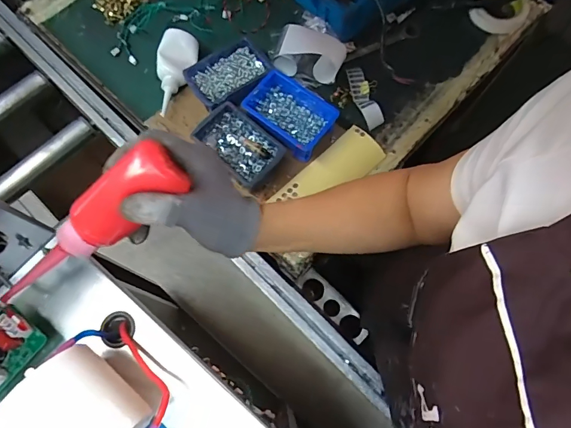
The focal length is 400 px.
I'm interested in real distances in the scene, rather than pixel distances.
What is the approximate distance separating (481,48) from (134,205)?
0.839 meters

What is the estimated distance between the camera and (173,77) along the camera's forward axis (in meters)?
0.733

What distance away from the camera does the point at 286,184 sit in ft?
2.305

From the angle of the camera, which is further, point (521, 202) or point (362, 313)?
point (362, 313)

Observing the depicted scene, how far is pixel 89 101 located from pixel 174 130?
0.640ft

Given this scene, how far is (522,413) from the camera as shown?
0.731ft

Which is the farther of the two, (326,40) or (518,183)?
(326,40)

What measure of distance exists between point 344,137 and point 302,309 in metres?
0.308

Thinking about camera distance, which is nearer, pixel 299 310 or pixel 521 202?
pixel 521 202

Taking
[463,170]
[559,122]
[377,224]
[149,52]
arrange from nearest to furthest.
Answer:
[559,122], [463,170], [377,224], [149,52]

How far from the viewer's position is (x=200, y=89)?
28.44 inches

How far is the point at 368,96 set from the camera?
0.750 metres

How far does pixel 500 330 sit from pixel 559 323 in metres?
0.033

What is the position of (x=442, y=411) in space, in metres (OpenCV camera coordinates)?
(0.105, 0.132, 0.272)

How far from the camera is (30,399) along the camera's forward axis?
0.259 m

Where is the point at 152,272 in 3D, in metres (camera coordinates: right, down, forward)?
(-0.213, 0.094, 0.647)

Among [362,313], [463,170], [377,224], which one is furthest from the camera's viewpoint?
[362,313]

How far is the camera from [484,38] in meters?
0.837

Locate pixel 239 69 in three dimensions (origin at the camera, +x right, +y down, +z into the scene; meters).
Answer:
(-0.084, -0.265, 0.738)

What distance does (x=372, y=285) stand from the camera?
2.316 feet

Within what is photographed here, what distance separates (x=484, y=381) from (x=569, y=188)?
0.400 feet

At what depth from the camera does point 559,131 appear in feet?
0.756

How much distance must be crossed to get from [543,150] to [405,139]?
524 millimetres
